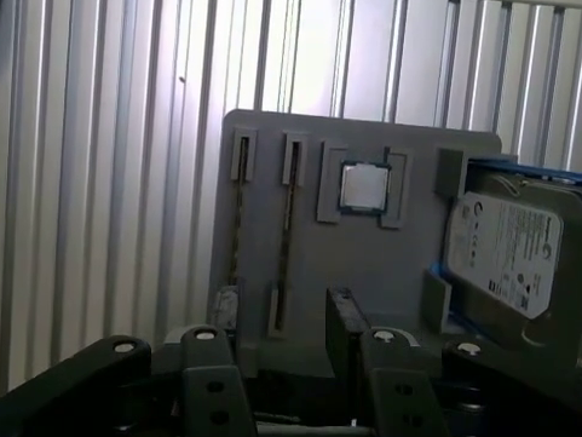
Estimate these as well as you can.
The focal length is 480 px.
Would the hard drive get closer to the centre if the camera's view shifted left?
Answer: no
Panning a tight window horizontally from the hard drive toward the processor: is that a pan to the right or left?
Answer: left
